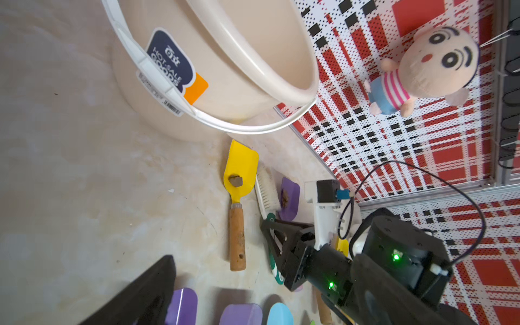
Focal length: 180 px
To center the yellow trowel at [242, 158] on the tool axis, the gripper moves 36mm left and 61mm down.
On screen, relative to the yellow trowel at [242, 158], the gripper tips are lower.
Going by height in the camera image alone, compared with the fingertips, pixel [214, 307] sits lower.
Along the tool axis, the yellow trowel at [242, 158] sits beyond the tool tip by 239mm.
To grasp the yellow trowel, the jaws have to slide left.
